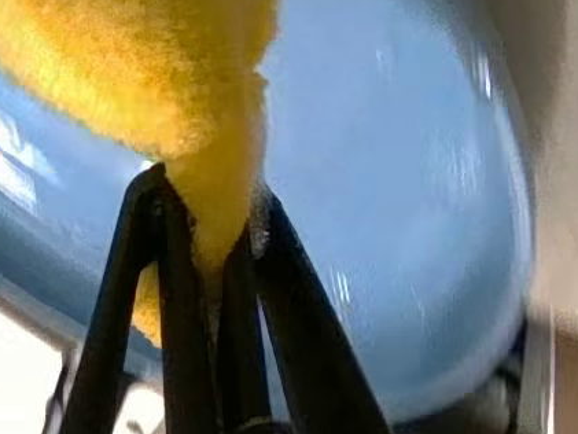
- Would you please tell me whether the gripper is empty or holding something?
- The gripper is holding a soft, sponge-like item.
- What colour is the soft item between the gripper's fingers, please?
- The soft item is yellow.
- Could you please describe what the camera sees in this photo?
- Black gripper fingers are pinching a soft, sponge-like item in front of a smooth, shiny dish with a rounded edge. The dish fills much of the view, and parts of the surroundings are blurry or very bright.
- So how far away from us is the plate near (400, 144) in this picture in mm? Format: JSON
- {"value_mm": 173}
